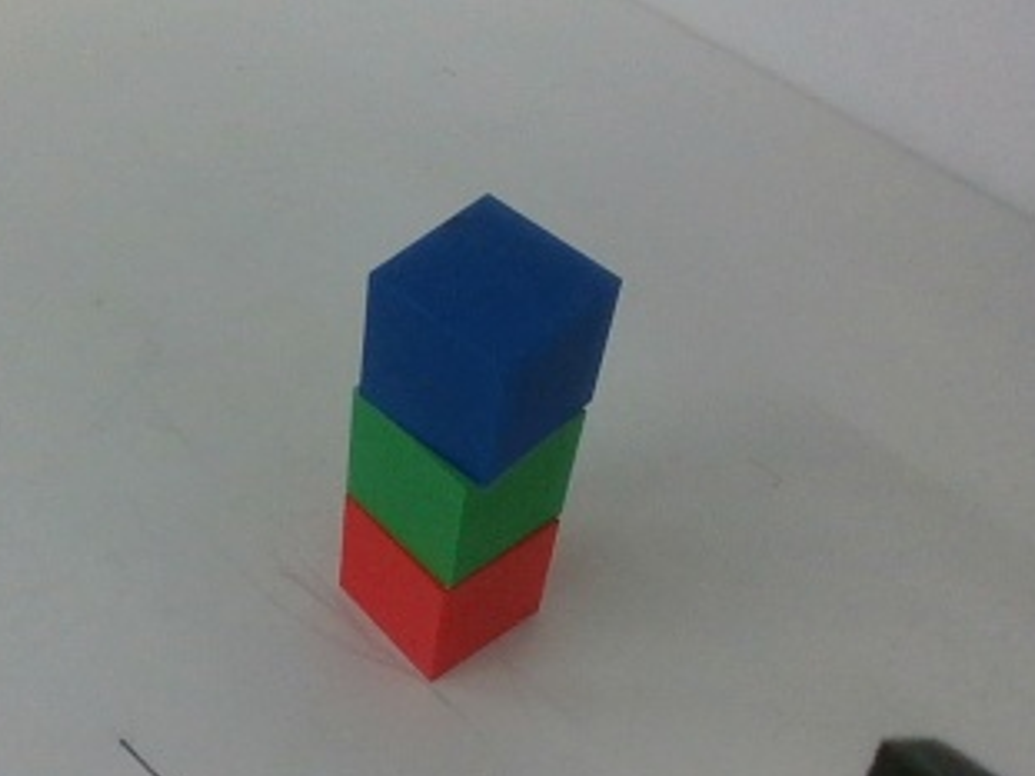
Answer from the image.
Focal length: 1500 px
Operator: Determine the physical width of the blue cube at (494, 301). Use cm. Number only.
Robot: 7.1
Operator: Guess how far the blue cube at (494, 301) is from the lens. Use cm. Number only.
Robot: 41.1
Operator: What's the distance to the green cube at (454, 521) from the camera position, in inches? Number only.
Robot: 17.6
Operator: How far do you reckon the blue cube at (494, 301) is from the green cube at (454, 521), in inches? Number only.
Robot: 2.8
